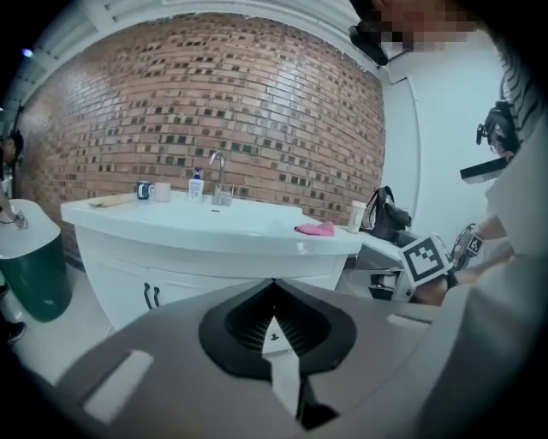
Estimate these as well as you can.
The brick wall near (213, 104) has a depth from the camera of 55.9 cm.
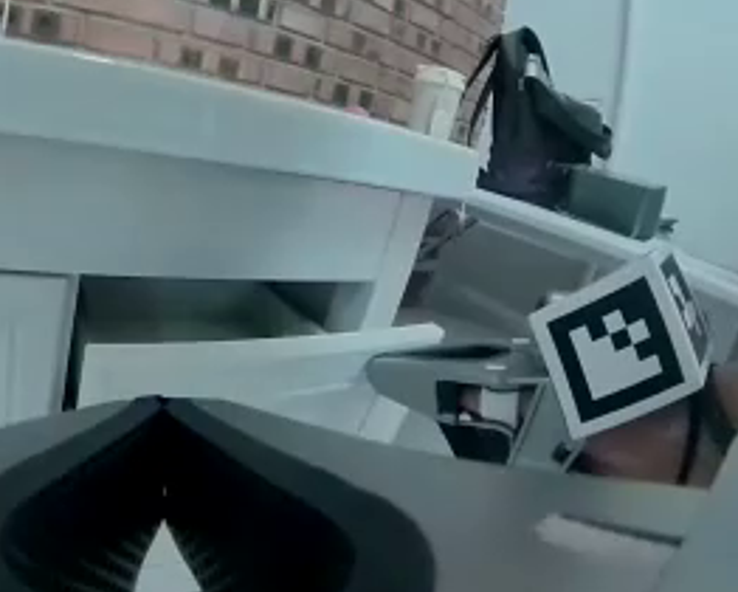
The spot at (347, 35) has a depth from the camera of 84.3 cm.
